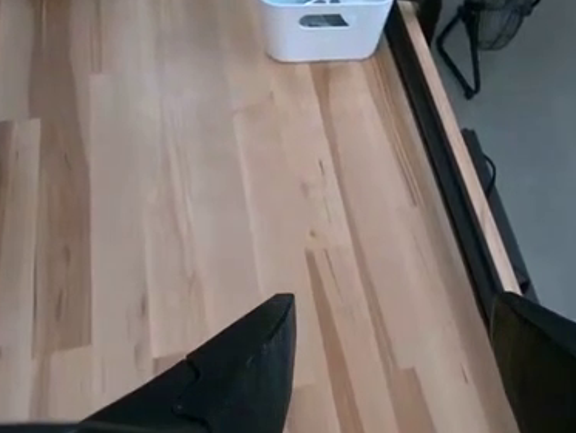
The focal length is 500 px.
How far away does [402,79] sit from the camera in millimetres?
545

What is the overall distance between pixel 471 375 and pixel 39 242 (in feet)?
1.273

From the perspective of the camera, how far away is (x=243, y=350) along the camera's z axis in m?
0.078

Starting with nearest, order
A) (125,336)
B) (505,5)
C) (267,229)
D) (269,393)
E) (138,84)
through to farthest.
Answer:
(269,393)
(125,336)
(267,229)
(138,84)
(505,5)

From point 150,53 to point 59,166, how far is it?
0.157m

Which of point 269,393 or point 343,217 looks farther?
point 343,217

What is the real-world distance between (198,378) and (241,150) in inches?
17.44

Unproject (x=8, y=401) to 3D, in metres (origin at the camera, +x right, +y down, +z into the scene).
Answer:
(-0.208, 0.139, 0.400)

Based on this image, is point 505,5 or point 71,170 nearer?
point 71,170

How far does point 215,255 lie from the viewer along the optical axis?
0.453 meters

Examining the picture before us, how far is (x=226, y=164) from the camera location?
0.495 meters

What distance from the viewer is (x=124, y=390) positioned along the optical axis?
0.403 meters

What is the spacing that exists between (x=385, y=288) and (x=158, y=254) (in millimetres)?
202

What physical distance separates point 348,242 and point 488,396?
7.09 inches

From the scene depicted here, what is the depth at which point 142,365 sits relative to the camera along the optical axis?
0.411 meters

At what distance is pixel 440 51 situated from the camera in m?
1.701

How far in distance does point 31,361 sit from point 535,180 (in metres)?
1.486

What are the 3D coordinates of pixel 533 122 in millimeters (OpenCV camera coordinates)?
(832, -318, 1601)

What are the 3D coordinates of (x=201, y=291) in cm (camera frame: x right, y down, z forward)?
(-7.2, 6.4, 43.8)

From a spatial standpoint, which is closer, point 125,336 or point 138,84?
point 125,336

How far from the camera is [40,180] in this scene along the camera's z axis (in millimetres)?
486

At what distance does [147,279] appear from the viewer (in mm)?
443

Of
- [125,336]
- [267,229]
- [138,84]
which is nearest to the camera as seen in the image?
[125,336]
